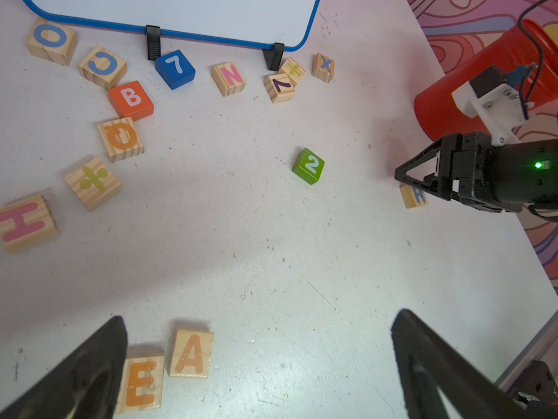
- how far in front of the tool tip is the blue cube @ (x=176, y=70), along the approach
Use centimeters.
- 22.5 centimeters ahead.
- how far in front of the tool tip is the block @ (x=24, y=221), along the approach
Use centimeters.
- 8.7 centimeters ahead.
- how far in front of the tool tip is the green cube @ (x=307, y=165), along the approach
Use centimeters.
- 21.2 centimeters ahead.
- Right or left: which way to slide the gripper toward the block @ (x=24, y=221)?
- Left, no doubt.
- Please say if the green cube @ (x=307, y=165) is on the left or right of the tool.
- The green cube @ (x=307, y=165)? right.
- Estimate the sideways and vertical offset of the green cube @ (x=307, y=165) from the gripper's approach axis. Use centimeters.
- Go 6.9 centimeters right and 2.6 centimeters down.
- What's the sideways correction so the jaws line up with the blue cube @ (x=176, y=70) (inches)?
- Roughly 3.0 inches left.
